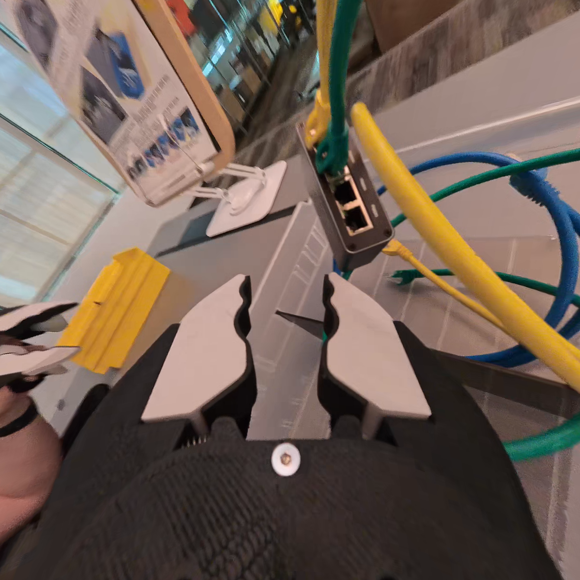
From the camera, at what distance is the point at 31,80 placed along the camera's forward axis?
7.702 ft

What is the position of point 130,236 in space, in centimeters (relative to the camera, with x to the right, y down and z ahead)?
(-185.8, -62.4, 283.2)

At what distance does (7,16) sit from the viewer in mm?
2192

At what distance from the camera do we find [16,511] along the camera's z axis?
1.363ft

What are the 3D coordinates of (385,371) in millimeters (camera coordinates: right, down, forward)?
(29, 25, 74)

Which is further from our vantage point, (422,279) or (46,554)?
(422,279)

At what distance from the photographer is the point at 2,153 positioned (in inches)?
85.87

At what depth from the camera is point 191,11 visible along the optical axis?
9.872ft

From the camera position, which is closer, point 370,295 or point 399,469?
point 399,469

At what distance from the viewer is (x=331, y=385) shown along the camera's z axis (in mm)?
71

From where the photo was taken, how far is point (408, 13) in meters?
1.787

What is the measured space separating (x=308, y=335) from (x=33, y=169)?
11.265 feet

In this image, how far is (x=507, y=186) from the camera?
0.750 feet

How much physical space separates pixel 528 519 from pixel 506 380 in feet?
0.345

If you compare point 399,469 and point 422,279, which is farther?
point 422,279

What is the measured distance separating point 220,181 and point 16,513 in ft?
11.365

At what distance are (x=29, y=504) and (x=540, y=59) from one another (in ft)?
3.227

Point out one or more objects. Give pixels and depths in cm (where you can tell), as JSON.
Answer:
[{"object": "yellow cord", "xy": [325, 63]}, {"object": "green cord", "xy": [337, 94]}, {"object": "loose yellow plug", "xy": [397, 251], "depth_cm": 19.2}, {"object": "switch", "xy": [345, 204], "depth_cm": 11.0}, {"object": "loose green plug", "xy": [404, 278], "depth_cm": 24.0}, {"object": "blue cord", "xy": [549, 204]}]
